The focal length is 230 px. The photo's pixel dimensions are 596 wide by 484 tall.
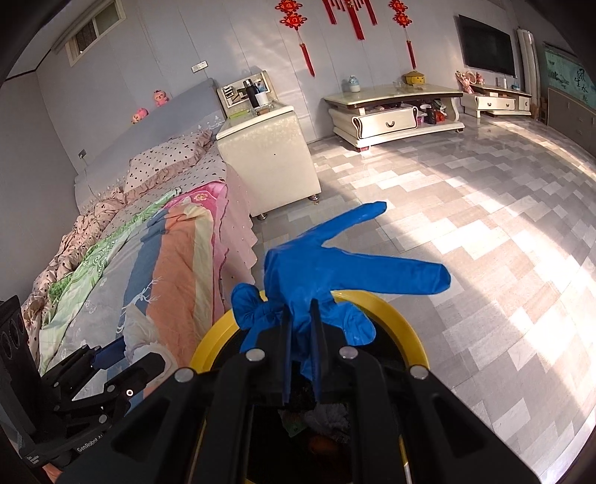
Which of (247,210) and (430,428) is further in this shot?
(247,210)

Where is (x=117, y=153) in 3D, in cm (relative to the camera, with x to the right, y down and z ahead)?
(-175.8, -98.1, 155.7)

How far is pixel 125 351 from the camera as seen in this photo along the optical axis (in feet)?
0.482

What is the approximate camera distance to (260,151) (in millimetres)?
1131

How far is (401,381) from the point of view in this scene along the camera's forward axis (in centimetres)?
6.7

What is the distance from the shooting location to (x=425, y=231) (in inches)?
37.90

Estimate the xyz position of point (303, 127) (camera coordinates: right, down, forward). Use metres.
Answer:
(0.054, -1.300, 2.111)

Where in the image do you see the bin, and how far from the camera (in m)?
(391,309), 0.220 m

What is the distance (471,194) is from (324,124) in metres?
1.656

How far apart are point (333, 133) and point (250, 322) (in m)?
2.481

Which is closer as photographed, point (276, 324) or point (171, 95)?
point (276, 324)

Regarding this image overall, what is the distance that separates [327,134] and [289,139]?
1.320 meters

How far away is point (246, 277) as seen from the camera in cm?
73.9

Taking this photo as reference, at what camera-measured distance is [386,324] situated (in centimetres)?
21.6

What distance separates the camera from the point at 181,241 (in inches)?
20.43

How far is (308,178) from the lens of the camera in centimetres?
127.9

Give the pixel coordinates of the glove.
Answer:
(335,261)

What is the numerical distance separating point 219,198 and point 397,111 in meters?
1.636

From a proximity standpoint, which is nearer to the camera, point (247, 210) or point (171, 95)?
point (247, 210)
